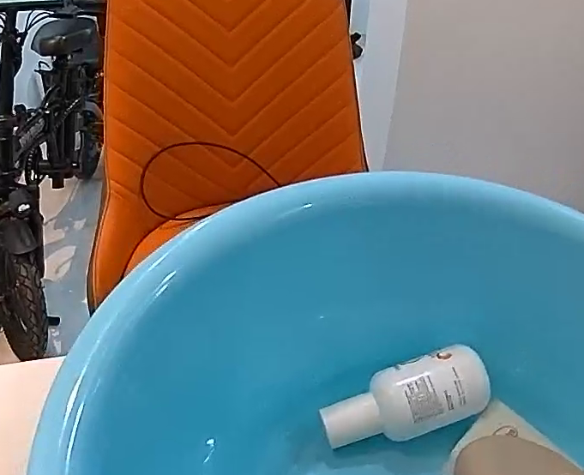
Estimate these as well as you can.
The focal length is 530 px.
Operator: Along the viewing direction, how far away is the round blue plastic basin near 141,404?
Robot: 16.6 centimeters
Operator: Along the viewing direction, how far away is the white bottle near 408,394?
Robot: 24.7 centimeters
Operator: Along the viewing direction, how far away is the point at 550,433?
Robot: 25.6 centimeters
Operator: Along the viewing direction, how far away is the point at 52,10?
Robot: 97.3 centimeters
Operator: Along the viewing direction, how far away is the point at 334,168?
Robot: 88.4 centimeters
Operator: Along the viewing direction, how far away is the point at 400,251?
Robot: 25.5 centimeters
